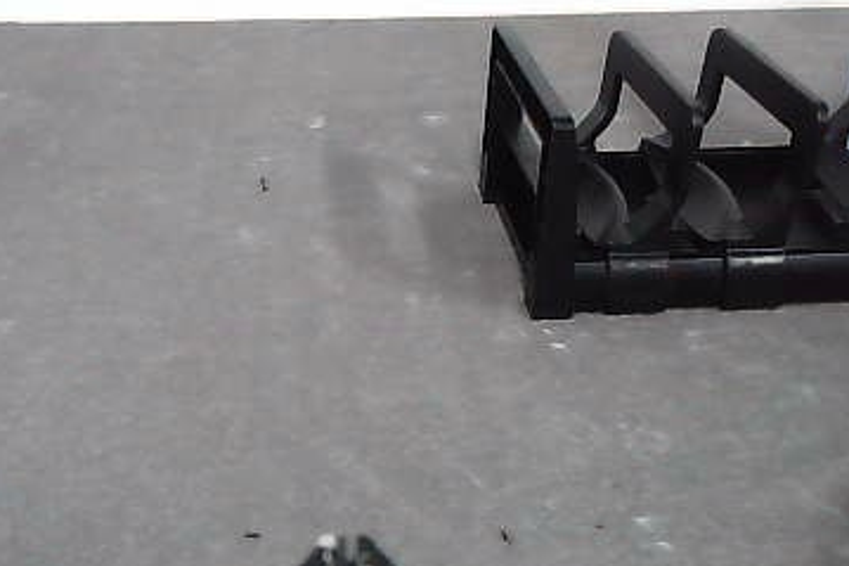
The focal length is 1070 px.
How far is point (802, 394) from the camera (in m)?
0.366
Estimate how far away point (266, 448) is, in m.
0.340
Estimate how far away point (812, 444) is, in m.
0.343
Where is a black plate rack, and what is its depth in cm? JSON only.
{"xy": [672, 223], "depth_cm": 43.4}
